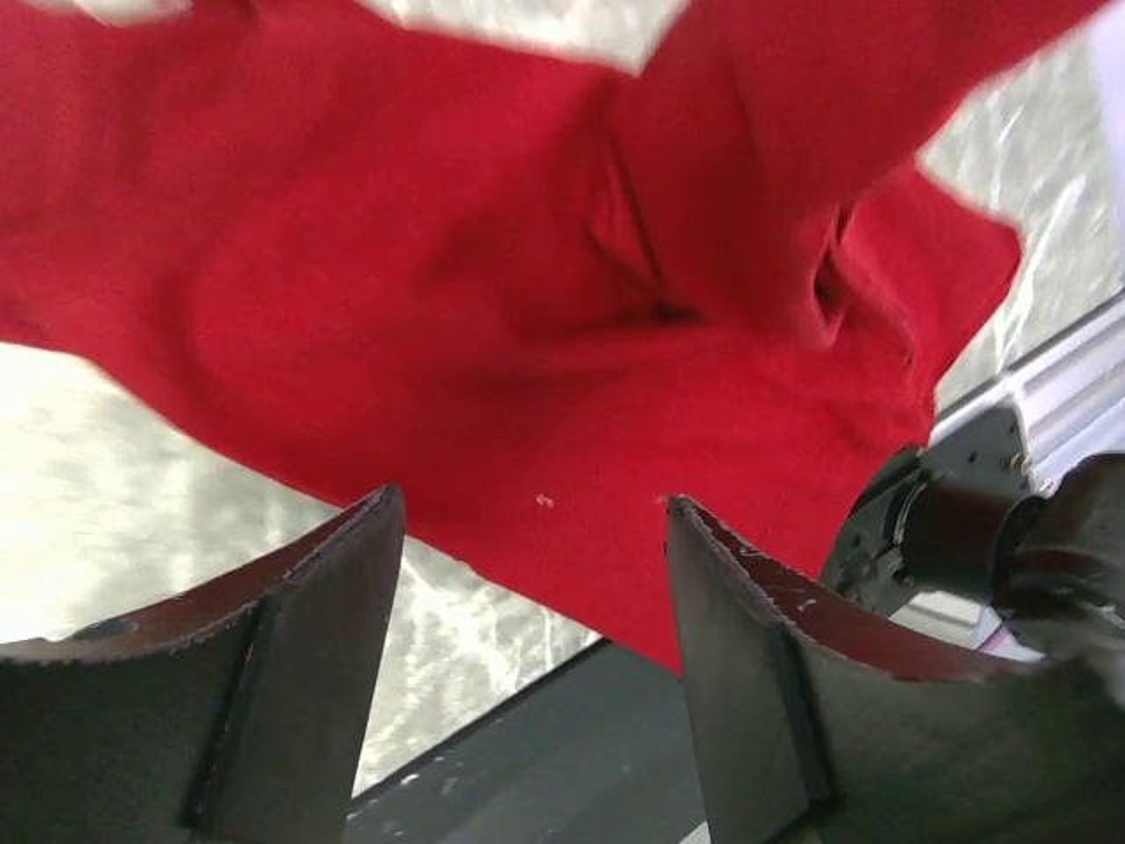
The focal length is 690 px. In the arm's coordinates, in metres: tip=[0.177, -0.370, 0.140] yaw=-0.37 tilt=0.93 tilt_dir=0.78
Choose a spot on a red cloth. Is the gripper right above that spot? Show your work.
Red cloth: at (537, 291)
Where the gripper would land: (397, 457)
Offset right in the image ≈ 0.046 m
Offset up in the image ≈ 0.061 m
Image right, in the arm's axes = (cos(yaw), sin(yaw)) = (cos(-0.37), sin(-0.37)) = (0.932, -0.362)
Image up, in the arm's axes = (-sin(yaw), cos(yaw)) = (0.362, 0.932)
Move = offset right * image right + offset up * image up = 0.046 * (0.932, -0.362) + 0.061 * (0.362, 0.932) = (0.065, 0.040) m
Goal = tip + move = (0.177, -0.370) + (0.065, 0.040) = (0.242, -0.330) m
Distance to move = sqrt(0.065^2 + 0.040^2) = 0.076 m
Lined up (within 0.02 m)? 0.076 >= 0.02, so no
